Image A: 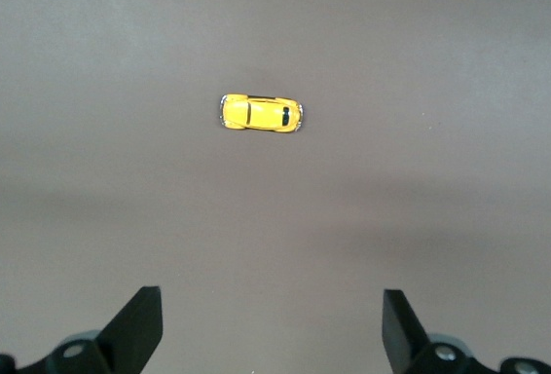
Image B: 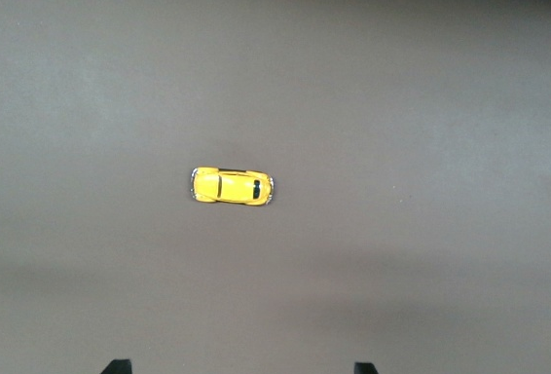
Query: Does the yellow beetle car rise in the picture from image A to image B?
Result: No.
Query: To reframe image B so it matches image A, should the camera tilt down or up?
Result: Down.
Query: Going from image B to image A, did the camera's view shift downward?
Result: Yes.
